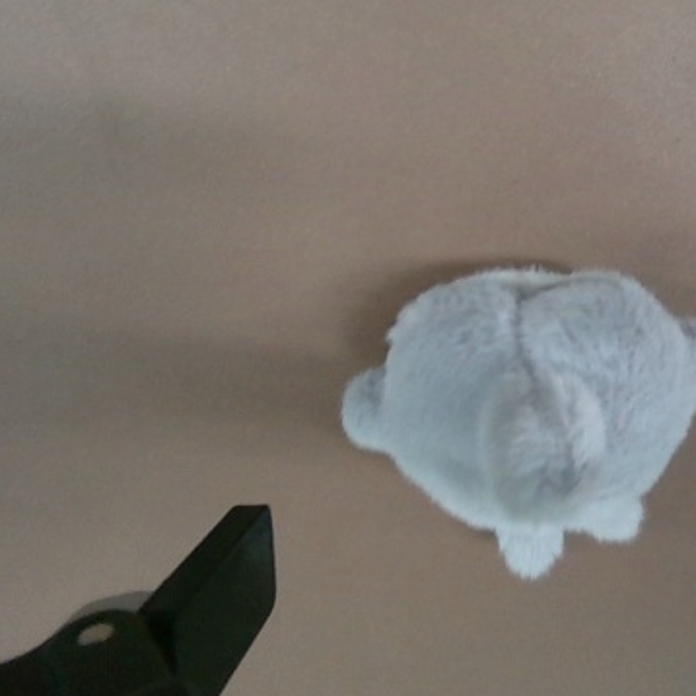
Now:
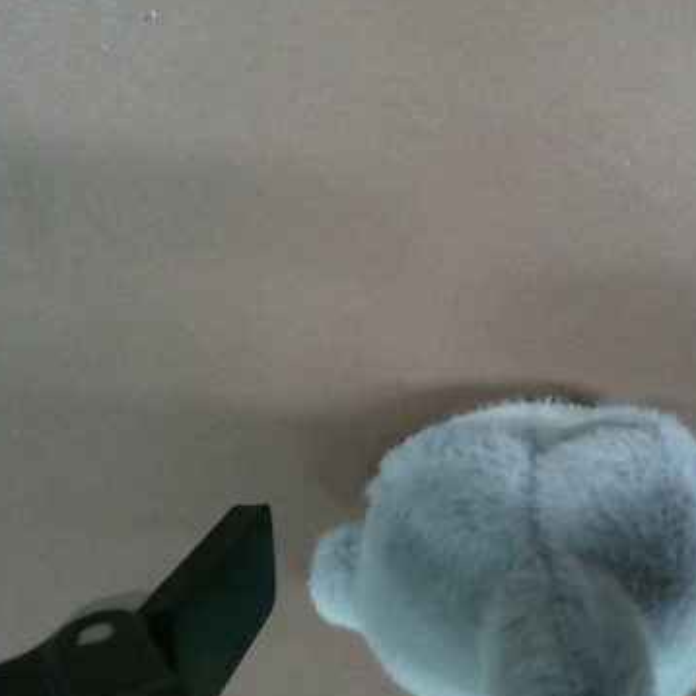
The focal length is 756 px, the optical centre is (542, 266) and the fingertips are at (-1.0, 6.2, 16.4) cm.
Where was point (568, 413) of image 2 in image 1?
[549, 277]
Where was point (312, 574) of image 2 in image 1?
[343, 408]
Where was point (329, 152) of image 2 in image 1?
[350, 65]
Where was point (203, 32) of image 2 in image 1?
out of view
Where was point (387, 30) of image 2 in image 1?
out of view
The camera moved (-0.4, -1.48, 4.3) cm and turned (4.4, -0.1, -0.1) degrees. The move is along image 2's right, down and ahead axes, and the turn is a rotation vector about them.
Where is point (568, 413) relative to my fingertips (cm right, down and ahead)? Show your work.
Same point in image 1: (549, 277)
Lens distortion: small
With the camera's turn undone = (549, 277) rotated by (-4.4, 0.1, 0.1) degrees = (550, 335)
Disparity in y = 335 - 413 = -78 px
Pixels from centre = 335 - 266 = 69 px
Depth = (focal length * move down - pixels from centre * move ahead) / disparity = (756 * (-1.48) - 69 * 4.3) / (-78) = (-1118.88 - 296.7) / (-78) = -1415.58 / (-78) = 18.1 cm
Right of the camera = (x - centre x) * depth / focal length = (568 - 542) * 18.1 / 756 = 0.6 cm
Down from the camera = (y - centre y) * depth / focal length = (413 - 266) * 18.1 / 756 = 3.5 cm
Offset = (right, down, depth) - fingertips = (0.6, 3.5, 18.1) - (-1.0, 6.2, 16.4) = (1.6, -2.7, 1.7) cm
Between the fingers? no
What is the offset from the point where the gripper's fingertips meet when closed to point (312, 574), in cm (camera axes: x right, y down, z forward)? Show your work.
Same point in image 1: (343, 408)
Lens distortion: small
With the camera's turn undone = (343, 408) rotated by (-4.4, 0.1, 0.1) degrees = (341, 469)
Disparity in y = 469 - 574 = -105 px
Pixels from centre = 469 - 266 = 203 px
Depth = (focal length * move down - pixels from centre * move ahead) / disparity = (756 * (-1.48) - 203 * 4.3) / (-105) = (-1118.88 - 872.9) / (-105) = -1991.78 / (-105) = 19.0 cm
Right of the camera = (x - centre x) * depth / focal length = (312 - 542) * 19.0 / 756 = -5.8 cm
Down from the camera = (y - centre y) * depth / focal length = (574 - 266) * 19.0 / 756 = 7.7 cm
Offset = (right, down, depth) - fingertips = (-5.8, 7.7, 19.0) - (-1.0, 6.2, 16.4) = (-4.8, 1.5, 2.6) cm
Between the fingers? no
